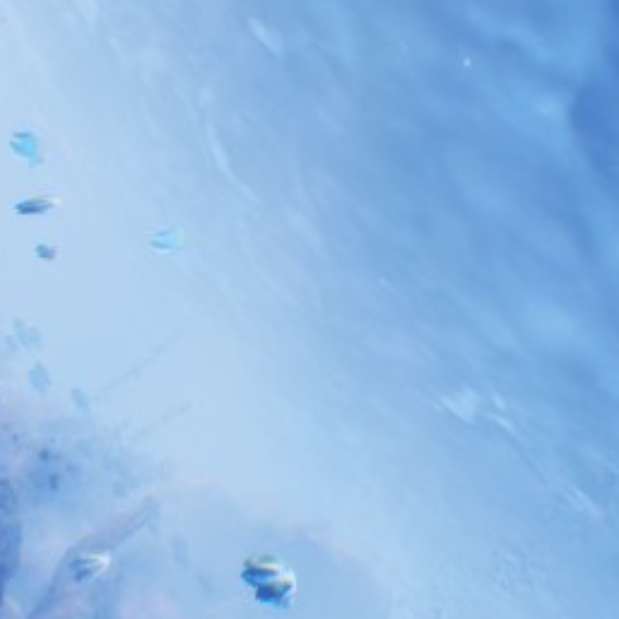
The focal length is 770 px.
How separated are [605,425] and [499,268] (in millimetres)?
4347

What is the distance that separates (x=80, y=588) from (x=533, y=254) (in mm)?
10695

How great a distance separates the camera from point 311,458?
4873cm

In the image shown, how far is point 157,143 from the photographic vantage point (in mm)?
34553

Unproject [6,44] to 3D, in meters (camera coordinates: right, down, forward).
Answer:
(-20.82, -18.32, 50.65)

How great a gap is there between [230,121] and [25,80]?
33.7m

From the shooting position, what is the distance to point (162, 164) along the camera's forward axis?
36149mm

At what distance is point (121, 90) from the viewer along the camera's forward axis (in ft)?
112

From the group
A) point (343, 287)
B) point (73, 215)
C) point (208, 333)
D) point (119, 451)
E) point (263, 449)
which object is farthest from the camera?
point (73, 215)

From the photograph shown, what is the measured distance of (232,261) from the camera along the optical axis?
36.3 metres

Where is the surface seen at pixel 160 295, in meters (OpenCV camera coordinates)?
(-11.56, -1.46, 59.54)

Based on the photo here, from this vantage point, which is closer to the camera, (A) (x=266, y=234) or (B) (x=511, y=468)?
(B) (x=511, y=468)

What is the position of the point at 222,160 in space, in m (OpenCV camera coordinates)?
(-3.30, -5.79, 28.66)

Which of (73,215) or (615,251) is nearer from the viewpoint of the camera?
(615,251)

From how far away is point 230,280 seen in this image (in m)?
38.8

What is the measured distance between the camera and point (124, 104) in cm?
3531

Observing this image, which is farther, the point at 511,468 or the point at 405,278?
the point at 511,468

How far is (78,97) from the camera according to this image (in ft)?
139

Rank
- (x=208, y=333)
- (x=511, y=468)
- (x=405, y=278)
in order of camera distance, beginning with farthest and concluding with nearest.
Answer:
(x=208, y=333) → (x=511, y=468) → (x=405, y=278)

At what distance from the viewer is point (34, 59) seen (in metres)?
45.7

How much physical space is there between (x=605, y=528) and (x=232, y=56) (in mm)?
16797

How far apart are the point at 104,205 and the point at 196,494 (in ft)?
106

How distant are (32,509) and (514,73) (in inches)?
744
